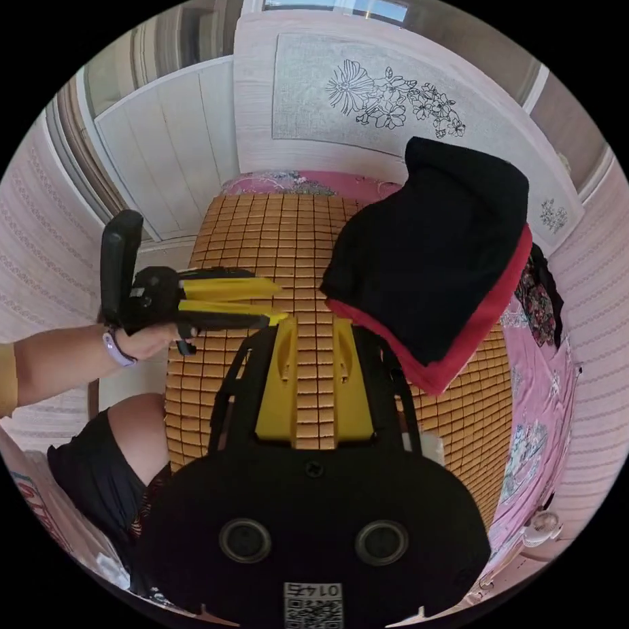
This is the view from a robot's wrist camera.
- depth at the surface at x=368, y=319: 9.8 in
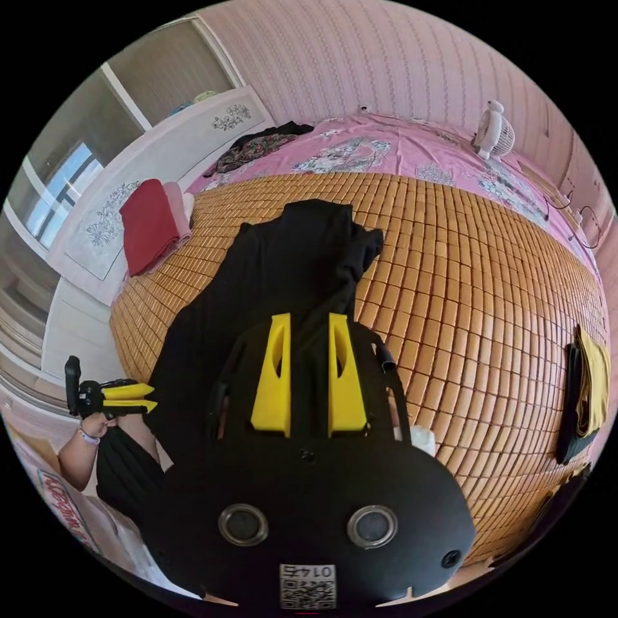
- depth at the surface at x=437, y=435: 6.0 in
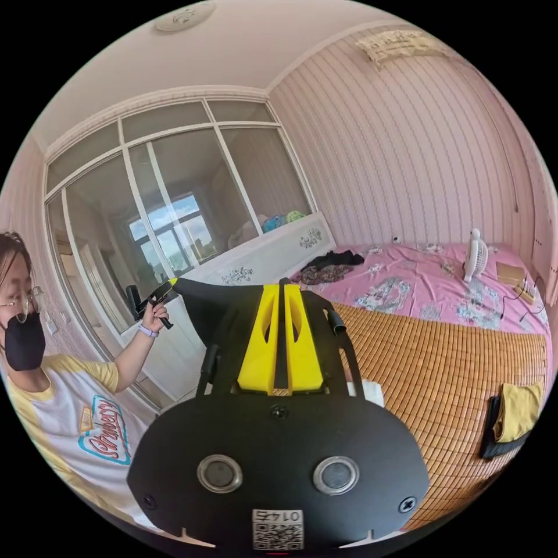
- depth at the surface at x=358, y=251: 60.4 in
